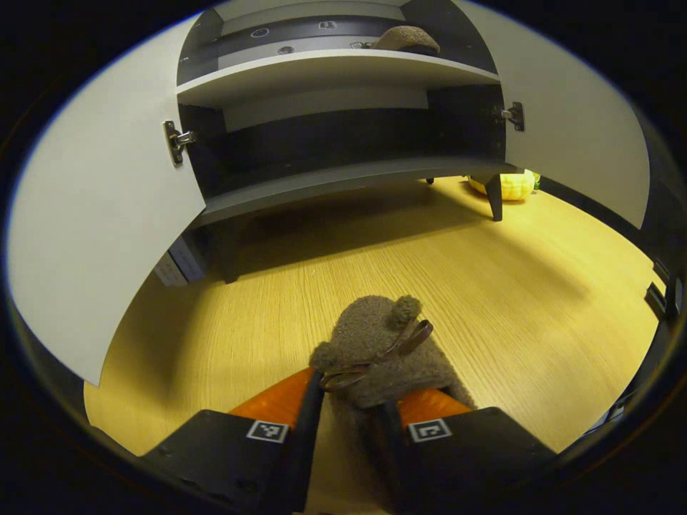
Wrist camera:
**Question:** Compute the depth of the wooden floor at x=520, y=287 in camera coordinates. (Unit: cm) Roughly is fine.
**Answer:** 21 centimetres

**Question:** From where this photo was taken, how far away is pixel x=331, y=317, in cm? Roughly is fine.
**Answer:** 23 centimetres

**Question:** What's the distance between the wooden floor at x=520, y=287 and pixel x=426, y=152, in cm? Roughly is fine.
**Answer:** 30 centimetres

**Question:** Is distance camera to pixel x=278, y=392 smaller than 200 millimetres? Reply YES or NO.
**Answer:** YES

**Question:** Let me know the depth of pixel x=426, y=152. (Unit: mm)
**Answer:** 352 millimetres

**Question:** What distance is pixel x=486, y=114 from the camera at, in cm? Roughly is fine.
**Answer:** 27 centimetres

